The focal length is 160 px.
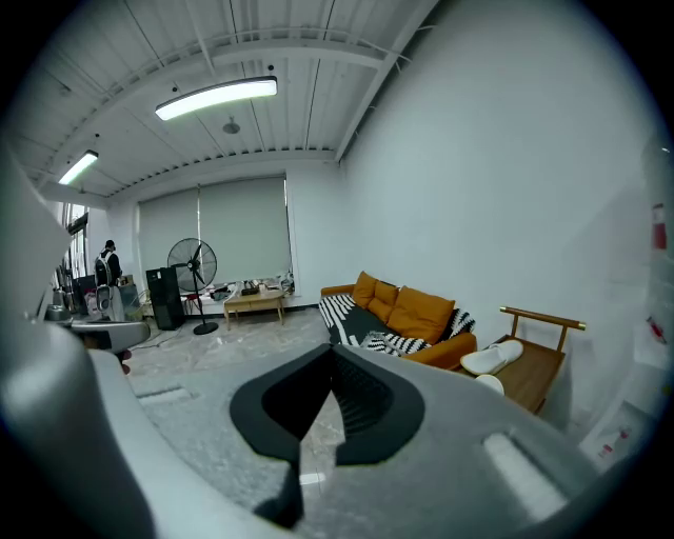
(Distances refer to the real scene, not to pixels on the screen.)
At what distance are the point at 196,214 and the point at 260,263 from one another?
5.243 feet

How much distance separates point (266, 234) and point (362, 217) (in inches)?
65.28

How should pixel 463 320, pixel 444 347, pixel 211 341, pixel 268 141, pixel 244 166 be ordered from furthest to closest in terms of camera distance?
pixel 244 166
pixel 268 141
pixel 211 341
pixel 463 320
pixel 444 347

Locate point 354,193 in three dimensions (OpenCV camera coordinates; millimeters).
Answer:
(341, -1114, 2292)

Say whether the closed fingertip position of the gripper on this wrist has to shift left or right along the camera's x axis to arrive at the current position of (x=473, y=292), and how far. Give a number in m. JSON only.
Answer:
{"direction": "right", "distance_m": 0.812}

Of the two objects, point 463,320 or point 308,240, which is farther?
point 308,240

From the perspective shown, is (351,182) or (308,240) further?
(308,240)

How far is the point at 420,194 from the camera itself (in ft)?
3.48

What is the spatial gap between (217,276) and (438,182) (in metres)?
3.33

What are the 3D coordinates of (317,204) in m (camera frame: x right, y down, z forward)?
(-0.248, -1.052, 2.623)

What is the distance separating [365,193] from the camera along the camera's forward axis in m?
1.93

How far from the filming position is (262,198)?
259.1 cm

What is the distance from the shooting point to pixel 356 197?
2.21m

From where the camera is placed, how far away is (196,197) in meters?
2.33

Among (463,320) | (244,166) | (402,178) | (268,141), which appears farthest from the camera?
(244,166)

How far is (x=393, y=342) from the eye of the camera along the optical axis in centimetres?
94.5

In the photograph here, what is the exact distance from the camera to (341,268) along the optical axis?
2.79 metres

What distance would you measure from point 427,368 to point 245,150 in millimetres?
3206

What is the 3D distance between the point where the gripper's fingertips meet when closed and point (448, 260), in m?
1.10

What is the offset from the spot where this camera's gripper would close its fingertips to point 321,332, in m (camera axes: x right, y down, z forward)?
(-0.128, 0.812, 1.883)

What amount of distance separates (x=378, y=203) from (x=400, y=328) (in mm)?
1310

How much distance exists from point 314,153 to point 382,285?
2498 millimetres

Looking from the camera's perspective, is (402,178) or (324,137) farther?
(324,137)

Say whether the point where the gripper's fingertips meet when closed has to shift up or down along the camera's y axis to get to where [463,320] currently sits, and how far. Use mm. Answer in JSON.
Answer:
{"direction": "down", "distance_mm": 265}

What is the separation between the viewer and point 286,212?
2.65 meters

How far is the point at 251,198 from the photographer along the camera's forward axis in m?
2.55

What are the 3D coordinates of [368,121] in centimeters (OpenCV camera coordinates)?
(45.4, -182.3, 157.3)
